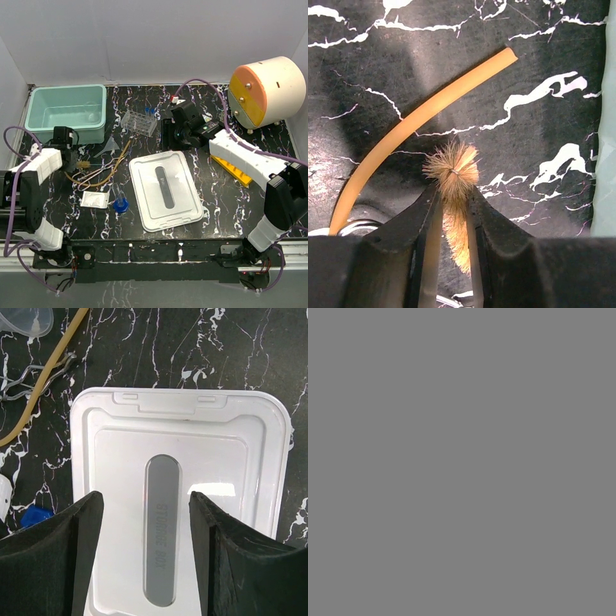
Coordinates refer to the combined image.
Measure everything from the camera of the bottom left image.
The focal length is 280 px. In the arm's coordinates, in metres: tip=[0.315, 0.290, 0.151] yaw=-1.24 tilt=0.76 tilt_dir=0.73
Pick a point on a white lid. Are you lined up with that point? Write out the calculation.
White lid: pixel (181, 430)
Where the gripper would land if it went straight down: (193, 460)
Offset right in the picture ~ -0.011 m
Offset up in the picture ~ 0.028 m
Picture right, in the arm's axes = (cos(yaw), sin(yaw)) = (cos(-1.24), sin(-1.24)) = (0.325, -0.946)
Picture up, in the arm's axes = (-sin(yaw), cos(yaw)) = (0.946, 0.325)
Move = offset right * picture right + offset up * picture up = -0.011 * (0.325, -0.946) + 0.028 * (0.946, 0.325) = (0.023, 0.020) m
Target = tip + move = (0.315, 0.290) + (0.023, 0.020) = (0.338, 0.310) m
Distance to move = sqrt(0.023**2 + 0.020**2) = 0.030 m
Lined up (within 0.02 m)? 0.030 >= 0.02, so no
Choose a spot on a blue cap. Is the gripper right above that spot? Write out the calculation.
Blue cap: pixel (35, 514)
Where the gripper would land if it went straight down: (193, 460)
Offset right in the picture ~ -0.202 m
Offset up in the picture ~ -0.080 m
Picture right, in the arm's axes = (cos(yaw), sin(yaw)) = (cos(-1.24), sin(-1.24)) = (0.325, -0.946)
Picture up, in the arm's axes = (-sin(yaw), cos(yaw)) = (0.946, 0.325)
Move = offset right * picture right + offset up * picture up = -0.202 * (0.325, -0.946) + (-0.080) * (0.946, 0.325) = (-0.141, 0.165) m
Target = tip + move = (0.315, 0.290) + (-0.141, 0.165) = (0.174, 0.455) m
Distance to move = sqrt((-0.141)**2 + 0.165**2) = 0.217 m
Lined up (within 0.02 m)? 0.217 >= 0.02, so no
